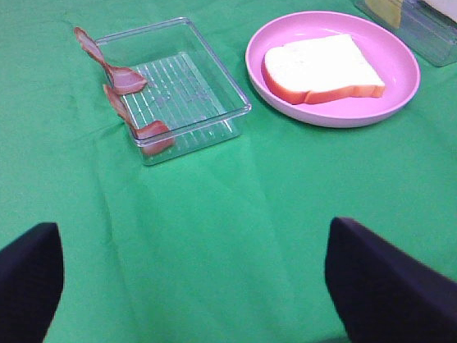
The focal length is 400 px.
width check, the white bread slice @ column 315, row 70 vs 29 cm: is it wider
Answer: nope
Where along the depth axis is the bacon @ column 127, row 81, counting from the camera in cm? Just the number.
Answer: 53.0
